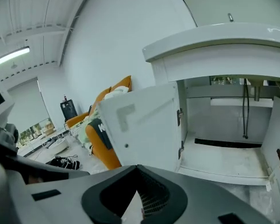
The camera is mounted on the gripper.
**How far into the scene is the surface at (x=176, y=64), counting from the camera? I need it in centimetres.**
Its depth is about 27.0 cm.

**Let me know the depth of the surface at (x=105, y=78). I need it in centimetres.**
124.8 cm from the camera.

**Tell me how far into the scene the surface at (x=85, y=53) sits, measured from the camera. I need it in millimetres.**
Its depth is about 1354 mm.

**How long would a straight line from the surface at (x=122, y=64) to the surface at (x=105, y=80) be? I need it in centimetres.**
Roughly 45.5 cm in a straight line.

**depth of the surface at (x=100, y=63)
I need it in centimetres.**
That's 120.5 cm.

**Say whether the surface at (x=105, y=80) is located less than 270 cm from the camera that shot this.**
yes

